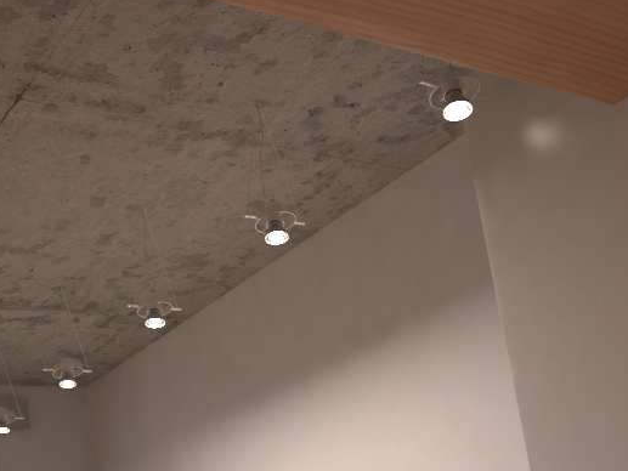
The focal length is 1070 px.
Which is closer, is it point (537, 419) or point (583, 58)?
point (583, 58)

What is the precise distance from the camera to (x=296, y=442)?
464 centimetres

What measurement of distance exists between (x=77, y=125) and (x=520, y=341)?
1625 millimetres

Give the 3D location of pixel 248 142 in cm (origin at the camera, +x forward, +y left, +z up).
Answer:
(382, 23, 31)

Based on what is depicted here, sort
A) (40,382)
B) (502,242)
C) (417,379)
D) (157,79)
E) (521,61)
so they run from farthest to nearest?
1. (40,382)
2. (417,379)
3. (157,79)
4. (502,242)
5. (521,61)

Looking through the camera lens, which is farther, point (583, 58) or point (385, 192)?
point (385, 192)

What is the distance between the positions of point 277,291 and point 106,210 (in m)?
1.03

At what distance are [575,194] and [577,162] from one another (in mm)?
77

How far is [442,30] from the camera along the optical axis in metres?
2.18

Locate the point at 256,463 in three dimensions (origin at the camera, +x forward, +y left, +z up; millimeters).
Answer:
(4874, 264, -1046)

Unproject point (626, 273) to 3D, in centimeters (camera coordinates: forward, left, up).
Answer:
(250, -71, -9)

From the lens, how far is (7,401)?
6.04 meters

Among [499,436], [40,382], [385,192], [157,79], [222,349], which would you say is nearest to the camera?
[157,79]

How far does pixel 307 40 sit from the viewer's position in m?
3.29

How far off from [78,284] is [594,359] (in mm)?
2854

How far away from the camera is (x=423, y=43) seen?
2.21 metres

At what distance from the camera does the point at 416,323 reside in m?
4.11

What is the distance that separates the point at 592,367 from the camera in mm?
2539

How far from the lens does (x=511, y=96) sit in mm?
2862

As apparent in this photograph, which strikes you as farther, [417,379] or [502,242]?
[417,379]

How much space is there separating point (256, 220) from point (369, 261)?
1081 millimetres

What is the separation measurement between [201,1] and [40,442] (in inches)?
149

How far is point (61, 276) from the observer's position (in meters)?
4.69
